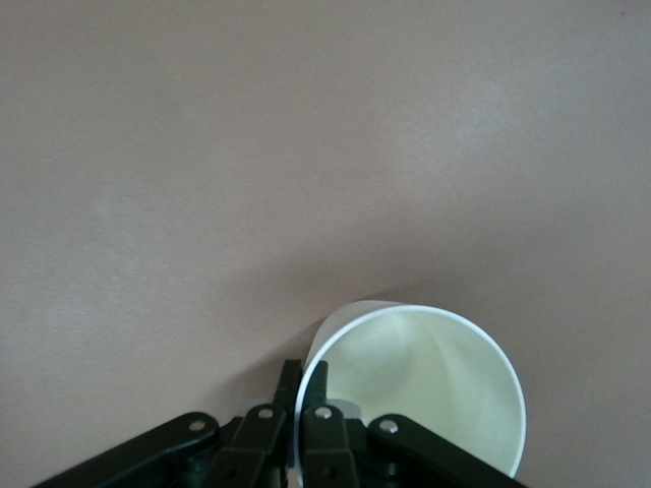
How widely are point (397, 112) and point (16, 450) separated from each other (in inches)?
10.46

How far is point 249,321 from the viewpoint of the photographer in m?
0.211

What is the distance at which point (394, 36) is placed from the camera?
0.770 feet

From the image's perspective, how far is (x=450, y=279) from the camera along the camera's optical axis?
228 mm

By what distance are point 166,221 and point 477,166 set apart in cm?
18.1

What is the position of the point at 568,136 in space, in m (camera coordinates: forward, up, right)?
(0.246, 0.070, 0.150)

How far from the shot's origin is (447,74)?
237 mm

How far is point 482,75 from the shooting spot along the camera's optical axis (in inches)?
9.48

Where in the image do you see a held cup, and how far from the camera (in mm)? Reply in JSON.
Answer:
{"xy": [427, 375], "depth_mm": 197}

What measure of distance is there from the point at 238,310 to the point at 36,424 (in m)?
0.112

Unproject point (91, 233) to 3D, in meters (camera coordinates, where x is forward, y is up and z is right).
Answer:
(0.203, 0.008, -0.124)

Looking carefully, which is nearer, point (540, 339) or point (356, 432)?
point (356, 432)

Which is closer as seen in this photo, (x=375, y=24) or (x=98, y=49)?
(x=98, y=49)

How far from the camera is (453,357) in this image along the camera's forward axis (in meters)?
0.184

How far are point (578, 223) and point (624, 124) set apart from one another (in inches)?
2.92

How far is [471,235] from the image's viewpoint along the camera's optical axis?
232 mm

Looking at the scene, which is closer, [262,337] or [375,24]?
[262,337]

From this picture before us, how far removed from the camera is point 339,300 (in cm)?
21.8
